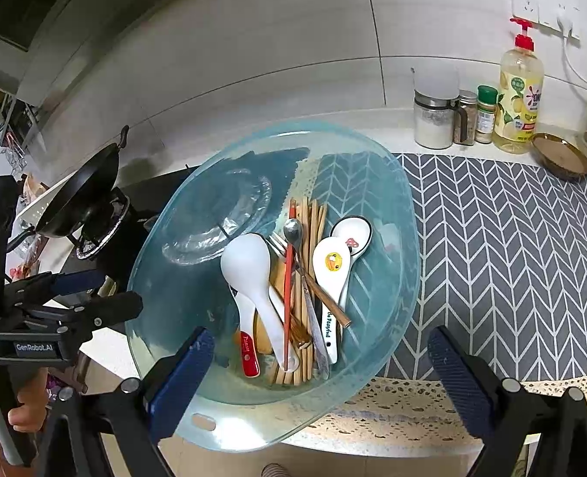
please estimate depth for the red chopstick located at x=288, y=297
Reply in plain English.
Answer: The distance from the camera to the red chopstick located at x=288, y=297 is 0.260m.
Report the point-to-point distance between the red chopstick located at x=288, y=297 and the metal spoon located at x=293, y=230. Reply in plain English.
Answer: The direct distance between the red chopstick located at x=288, y=297 and the metal spoon located at x=293, y=230 works out to 0.080m.
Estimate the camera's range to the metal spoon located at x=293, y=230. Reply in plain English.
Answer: The depth at the metal spoon located at x=293, y=230 is 0.302m.
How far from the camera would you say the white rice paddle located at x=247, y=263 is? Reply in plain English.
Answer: The z-distance from the camera to the white rice paddle located at x=247, y=263 is 0.295m.
